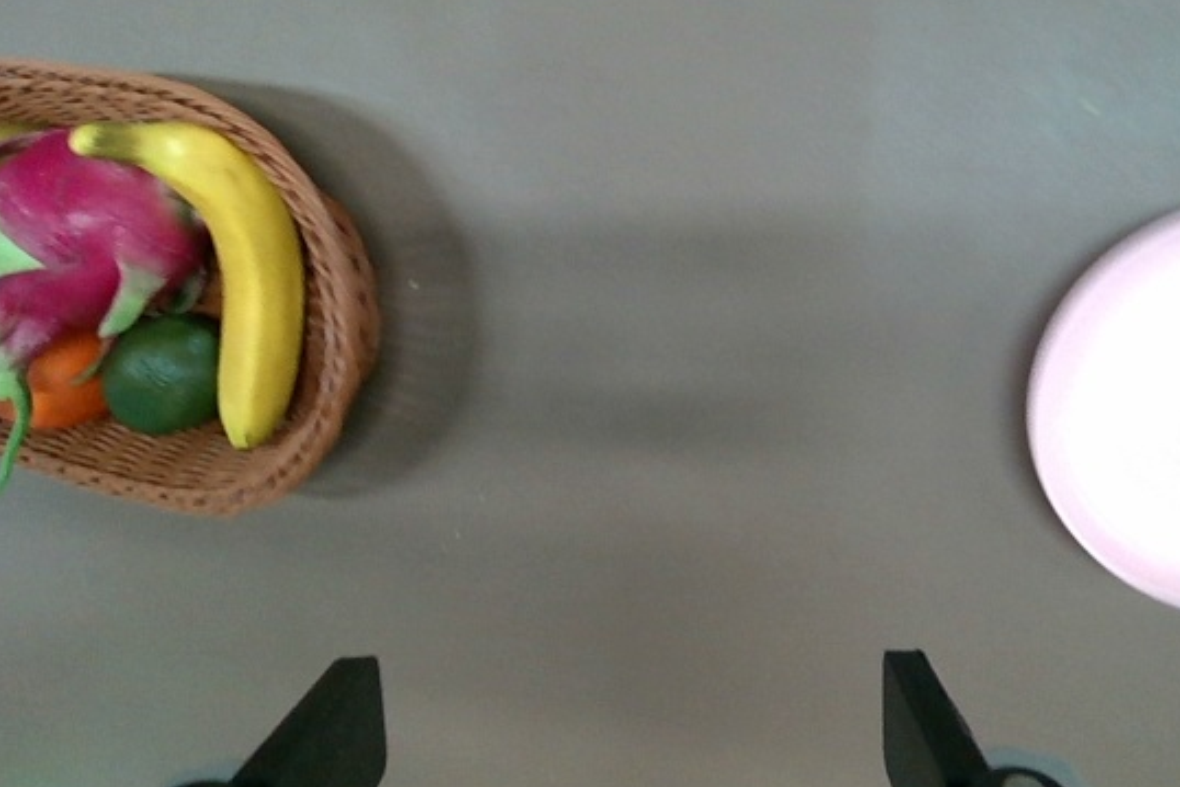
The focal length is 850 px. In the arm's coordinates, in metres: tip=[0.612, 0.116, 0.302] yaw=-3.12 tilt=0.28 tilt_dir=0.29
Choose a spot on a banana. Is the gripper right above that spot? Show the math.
Banana: at (213, 176)
Going straight down, the gripper lands at: (814, 368)
Error right in the image ≈ -0.299 m
Error up in the image ≈ 0.104 m
Image right, in the arm's axes = (cos(yaw), sin(yaw)) = (cos(-3.12), sin(-3.12)) = (-1.000, -0.022)
Image up, in the arm's axes = (-sin(yaw), cos(yaw)) = (0.022, -1.000)
Move = error right × image right + error up × image up = -0.299 × (-1.000, -0.022) + 0.104 × (0.022, -1.000) = (0.301, -0.097) m
Goal = tip + move = (0.612, 0.116) + (0.301, -0.097) = (0.913, 0.019) m
Length of the move = √(0.301² + (-0.097)²) = 0.316 m
Lined up (within 0.02 m)? 0.316 ≥ 0.02, so no
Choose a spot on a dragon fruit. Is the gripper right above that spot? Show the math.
Dragon fruit: at (93, 242)
Going straight down, the gripper lands at: (814, 368)
Error right in the image ≈ -0.360 m
Error up in the image ≈ 0.072 m
Image right, in the arm's axes = (cos(yaw), sin(yaw)) = (cos(-3.12), sin(-3.12)) = (-1.000, -0.022)
Image up, in the arm's axes = (-sin(yaw), cos(yaw)) = (0.022, -1.000)
Move = error right × image right + error up × image up = -0.360 × (-1.000, -0.022) + 0.072 × (0.022, -1.000) = (0.362, -0.064) m
Goal = tip + move = (0.612, 0.116) + (0.362, -0.064) = (0.974, 0.052) m
Length of the move = √(0.362² + (-0.064)²) = 0.368 m
Lined up (within 0.02 m)? 0.368 ≥ 0.02, so no
